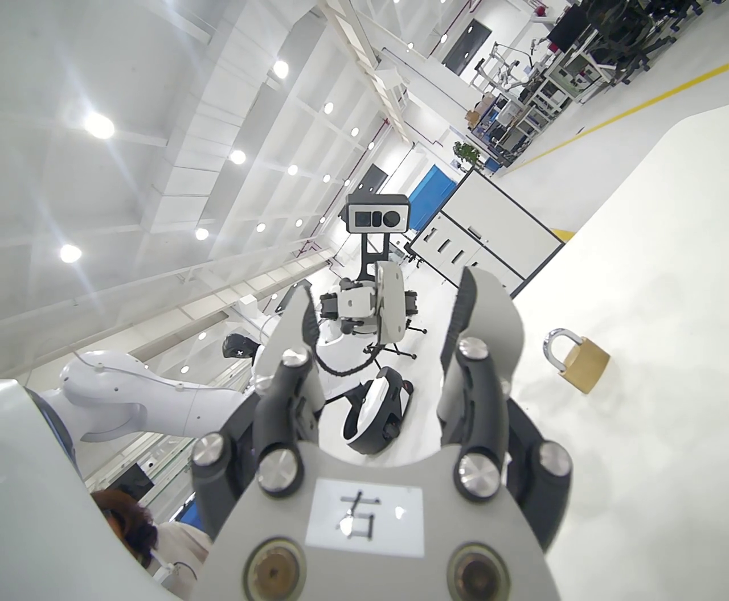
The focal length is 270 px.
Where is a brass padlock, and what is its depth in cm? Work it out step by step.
Pixel: (585, 362)
Opposite edges: (560, 374), (587, 338)
Apparent size = √((587 - 560)² + (374 - 338)²) = 45 px
Real size ≈ 4.3 cm
Depth = focal length · real size / apparent size = 270 · 4.3 / 45 = 25.8 cm
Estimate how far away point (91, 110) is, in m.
2.136
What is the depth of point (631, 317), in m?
0.261
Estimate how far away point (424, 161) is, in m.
5.986
